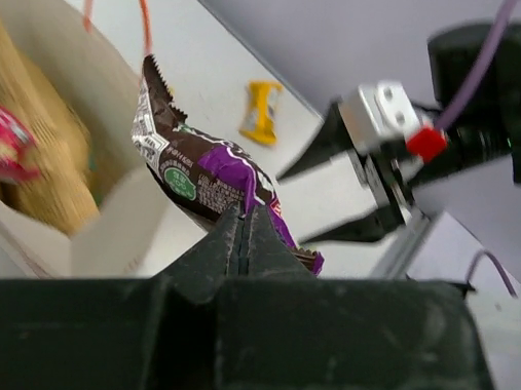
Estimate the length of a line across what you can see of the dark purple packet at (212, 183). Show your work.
Real span ≈ 3.6 cm
Edges: (185, 210), (245, 152)
Span in pixels = √((245 - 185)² + (210 - 152)²) = 83 px
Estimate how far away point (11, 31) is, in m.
0.352
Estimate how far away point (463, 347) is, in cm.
3.0
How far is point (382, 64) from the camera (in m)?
0.697
